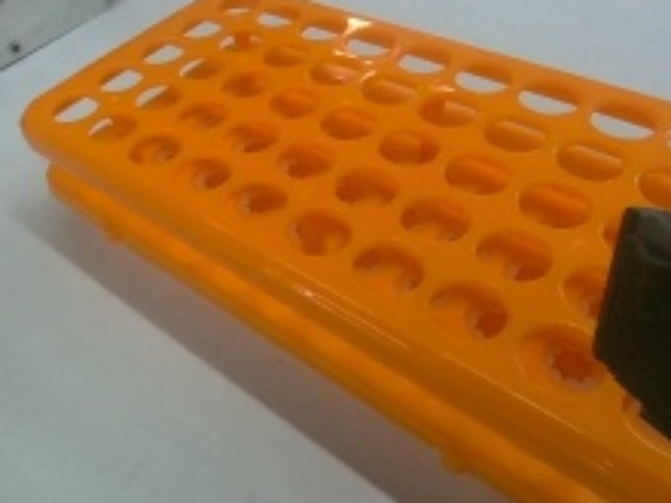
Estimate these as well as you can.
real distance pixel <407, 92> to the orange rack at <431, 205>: 5.7 centimetres.
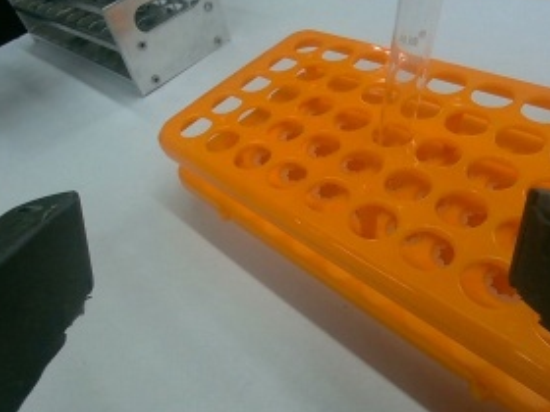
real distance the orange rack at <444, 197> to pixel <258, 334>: 9.8 centimetres.
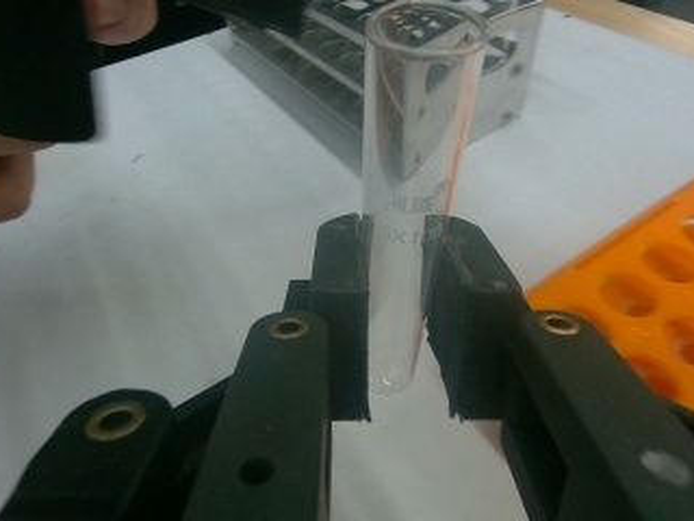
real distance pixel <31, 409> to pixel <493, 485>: 18.7 centimetres.
